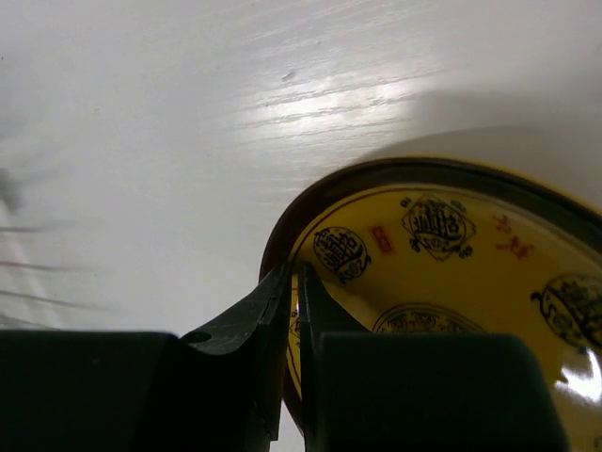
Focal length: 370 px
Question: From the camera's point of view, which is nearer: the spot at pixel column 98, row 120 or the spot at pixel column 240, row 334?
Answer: The spot at pixel column 240, row 334

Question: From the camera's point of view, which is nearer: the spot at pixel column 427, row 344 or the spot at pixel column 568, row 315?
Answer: The spot at pixel column 427, row 344

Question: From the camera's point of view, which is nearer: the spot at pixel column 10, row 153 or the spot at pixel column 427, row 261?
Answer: The spot at pixel column 427, row 261

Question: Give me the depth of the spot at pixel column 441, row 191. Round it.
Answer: 0.10 meters

